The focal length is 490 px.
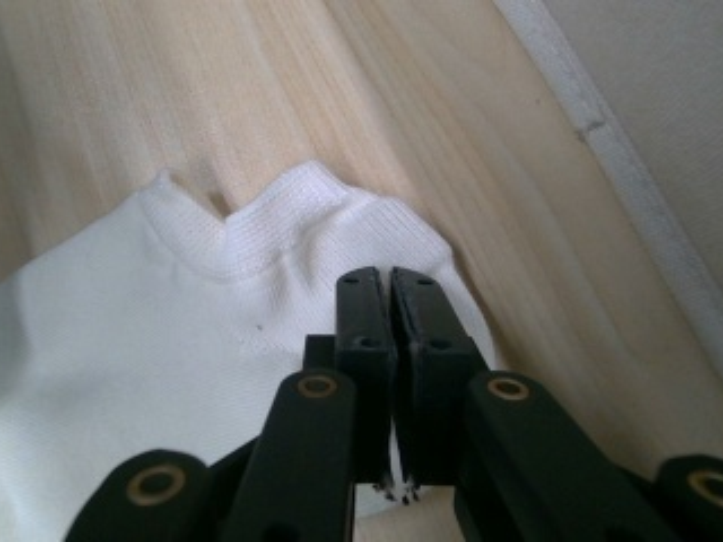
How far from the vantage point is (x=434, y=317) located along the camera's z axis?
0.080m

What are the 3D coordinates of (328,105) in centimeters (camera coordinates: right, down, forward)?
(-0.8, -4.2, 12.5)

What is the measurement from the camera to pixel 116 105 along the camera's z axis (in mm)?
133

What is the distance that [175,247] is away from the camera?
0.124m

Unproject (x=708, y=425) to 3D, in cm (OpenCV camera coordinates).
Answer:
(7.0, 3.1, 10.3)

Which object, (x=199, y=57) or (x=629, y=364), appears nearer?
(x=629, y=364)

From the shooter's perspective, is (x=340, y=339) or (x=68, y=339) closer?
(x=340, y=339)

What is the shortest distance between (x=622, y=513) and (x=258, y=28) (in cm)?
13.2

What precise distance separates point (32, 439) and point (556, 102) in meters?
0.154

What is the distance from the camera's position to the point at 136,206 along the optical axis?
0.416ft

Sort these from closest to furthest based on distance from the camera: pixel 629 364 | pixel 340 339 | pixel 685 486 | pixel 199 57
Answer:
pixel 685 486
pixel 340 339
pixel 629 364
pixel 199 57

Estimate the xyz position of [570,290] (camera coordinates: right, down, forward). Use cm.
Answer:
(4.6, 0.4, 11.0)

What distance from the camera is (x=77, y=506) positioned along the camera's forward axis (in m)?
0.116

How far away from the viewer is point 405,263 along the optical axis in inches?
4.11

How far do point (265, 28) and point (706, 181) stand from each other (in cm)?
10.8

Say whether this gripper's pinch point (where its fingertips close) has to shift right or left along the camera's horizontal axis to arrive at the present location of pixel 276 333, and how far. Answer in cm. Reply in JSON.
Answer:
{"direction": "left", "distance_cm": 2.3}

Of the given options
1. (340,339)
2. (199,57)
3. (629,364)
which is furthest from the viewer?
(199,57)

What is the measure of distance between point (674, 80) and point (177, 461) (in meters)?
0.096

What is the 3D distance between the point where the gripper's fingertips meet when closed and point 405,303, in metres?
0.027

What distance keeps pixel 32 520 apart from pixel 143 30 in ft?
0.438

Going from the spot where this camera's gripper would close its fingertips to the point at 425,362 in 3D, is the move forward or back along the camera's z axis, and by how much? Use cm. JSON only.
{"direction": "back", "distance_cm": 4.1}

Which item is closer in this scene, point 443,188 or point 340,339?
point 340,339

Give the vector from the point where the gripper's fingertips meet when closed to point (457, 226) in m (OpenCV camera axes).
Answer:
(0.020, -0.017, 0.003)

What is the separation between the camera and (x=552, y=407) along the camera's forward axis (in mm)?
64

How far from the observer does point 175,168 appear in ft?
0.418

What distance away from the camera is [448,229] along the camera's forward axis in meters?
0.116

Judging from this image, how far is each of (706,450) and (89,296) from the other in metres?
0.145
